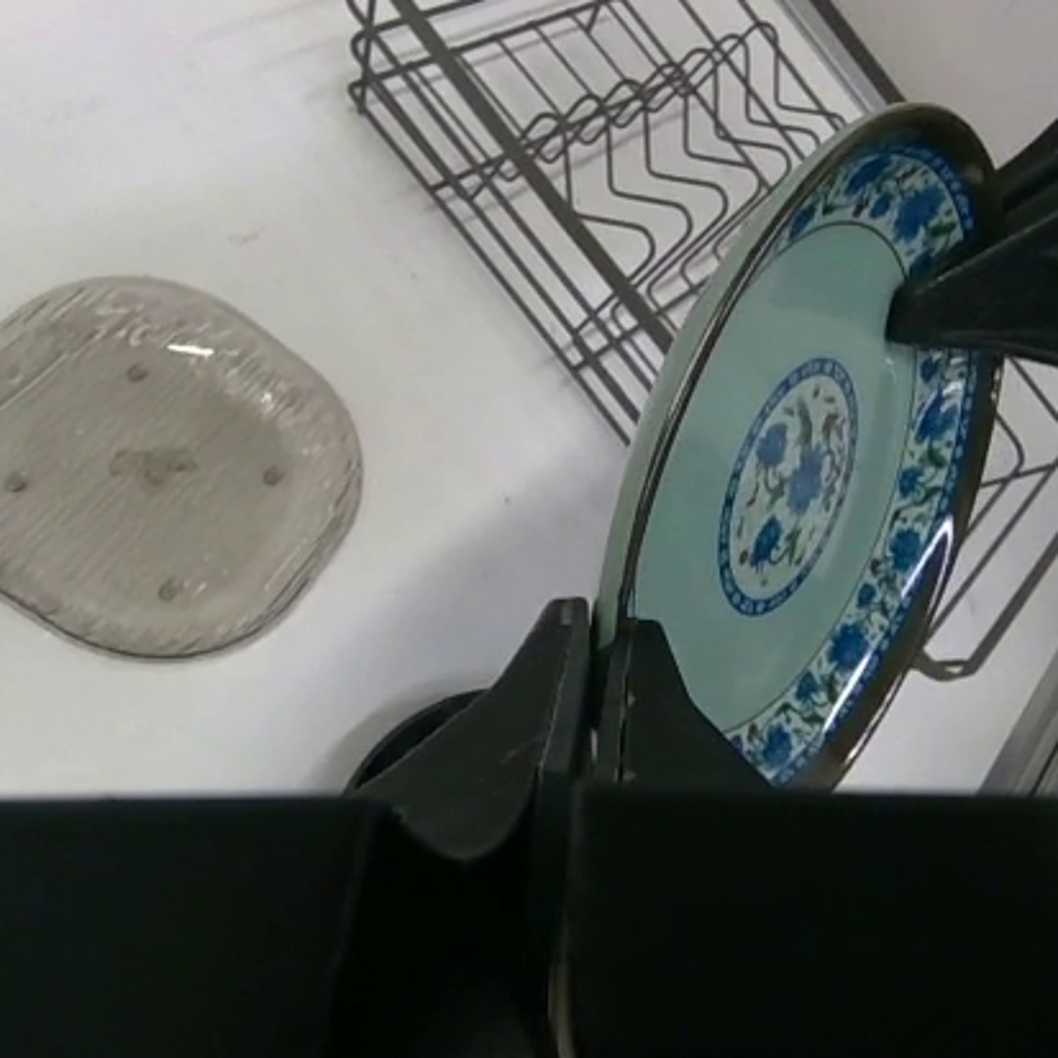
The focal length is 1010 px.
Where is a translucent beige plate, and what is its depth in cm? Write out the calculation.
Position in the image: (126, 459)
Edge pixels: (35, 615), (236, 313)
Size in the image = sqrt((236 - 35)^2 + (615 - 313)^2) = 363 px
True size: about 14.8 cm
Distance = focal length * true size / size in the image = 1010 * 14.8 / 363 = 41.2 cm
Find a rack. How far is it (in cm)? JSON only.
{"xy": [593, 83], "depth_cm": 59.1}
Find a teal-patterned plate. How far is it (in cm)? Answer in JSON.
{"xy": [805, 467], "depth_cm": 21.5}
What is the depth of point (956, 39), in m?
0.728
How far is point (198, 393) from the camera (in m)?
0.409
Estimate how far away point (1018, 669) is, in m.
0.610
